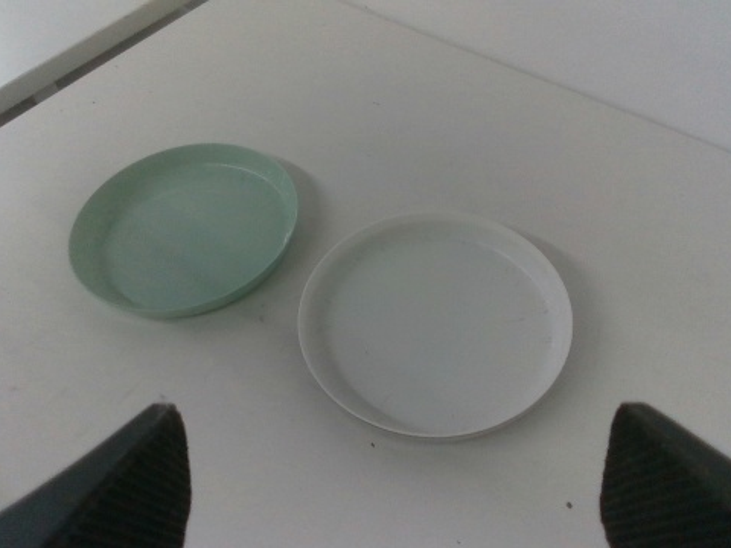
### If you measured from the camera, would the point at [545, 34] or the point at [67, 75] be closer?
the point at [545, 34]

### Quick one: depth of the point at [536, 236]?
55.0 centimeters

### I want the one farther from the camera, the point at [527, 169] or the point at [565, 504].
the point at [527, 169]

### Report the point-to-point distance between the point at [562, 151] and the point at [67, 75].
54.8 centimeters

